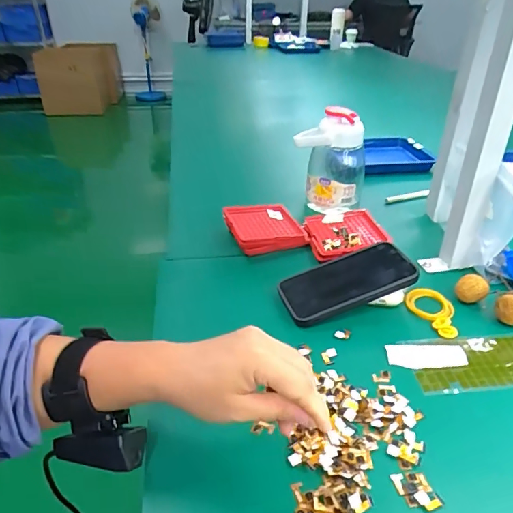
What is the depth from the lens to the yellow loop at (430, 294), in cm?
53.7
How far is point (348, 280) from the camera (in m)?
0.53
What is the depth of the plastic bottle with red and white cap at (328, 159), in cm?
70.7
